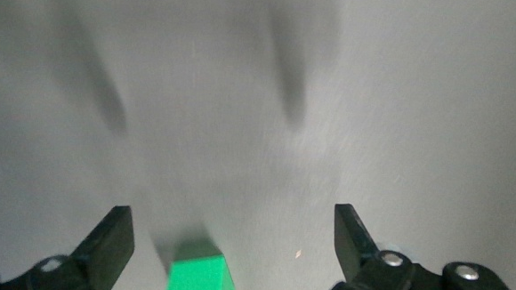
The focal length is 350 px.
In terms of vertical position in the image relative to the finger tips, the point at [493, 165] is further up.
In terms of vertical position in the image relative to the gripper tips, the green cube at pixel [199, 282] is further down.
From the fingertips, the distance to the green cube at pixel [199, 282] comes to 6 cm.
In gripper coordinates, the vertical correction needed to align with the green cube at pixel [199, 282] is 5 cm down.
